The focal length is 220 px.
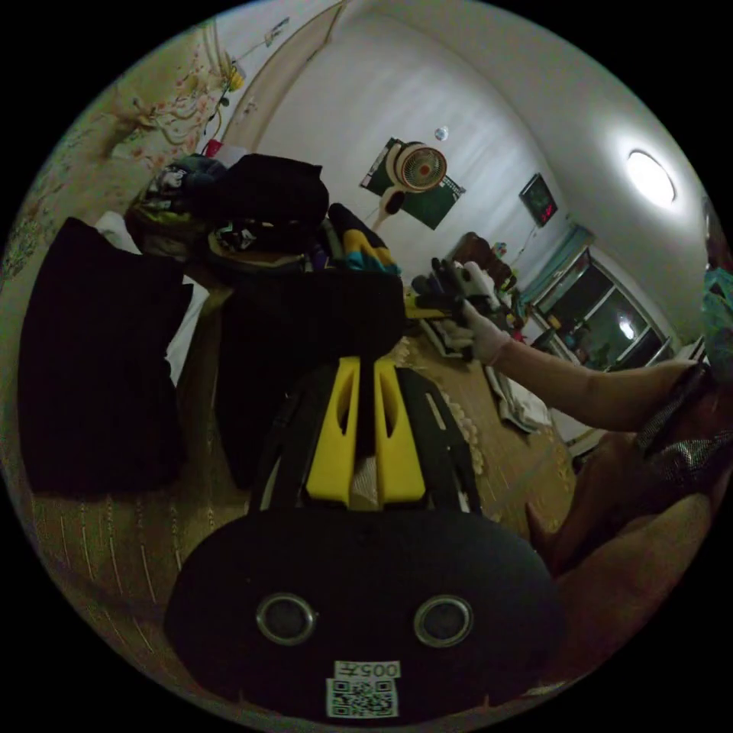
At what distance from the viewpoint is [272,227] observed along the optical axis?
507mm

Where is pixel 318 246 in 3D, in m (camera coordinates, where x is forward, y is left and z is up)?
(0.708, 0.188, 0.471)

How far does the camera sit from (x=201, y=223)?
390 millimetres

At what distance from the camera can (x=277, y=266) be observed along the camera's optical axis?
0.618 m

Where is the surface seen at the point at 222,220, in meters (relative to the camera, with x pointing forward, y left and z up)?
(0.413, 0.393, 0.412)

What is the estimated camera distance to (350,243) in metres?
0.636

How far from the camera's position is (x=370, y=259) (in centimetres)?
65.6

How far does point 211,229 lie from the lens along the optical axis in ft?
1.424

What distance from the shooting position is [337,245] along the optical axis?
0.659 metres

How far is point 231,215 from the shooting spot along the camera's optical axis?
40.9cm

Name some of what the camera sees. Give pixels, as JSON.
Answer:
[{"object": "fan", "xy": [419, 166]}]
